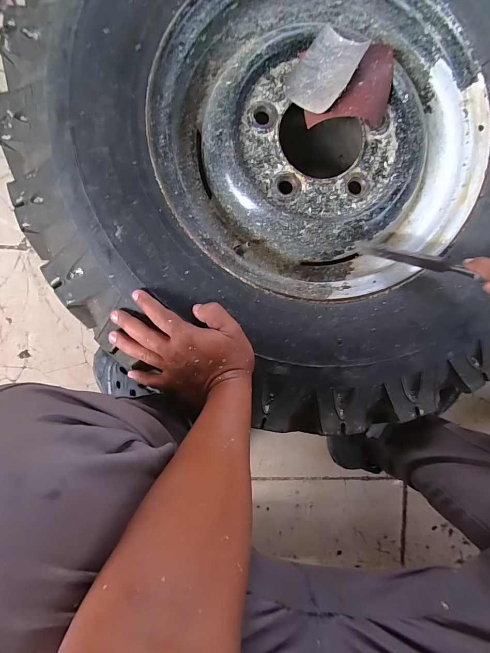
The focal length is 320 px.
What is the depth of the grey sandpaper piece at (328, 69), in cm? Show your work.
Edges: (353, 39), (305, 110)
Physical size: about 11.1 cm
Size in the image = sqrt((353 - 305)^2 + (110 - 39)^2) = 86 px
Distance from the camera = focal length * physical size / size in the image = 320 * 11.1 / 86 = 41.3 cm
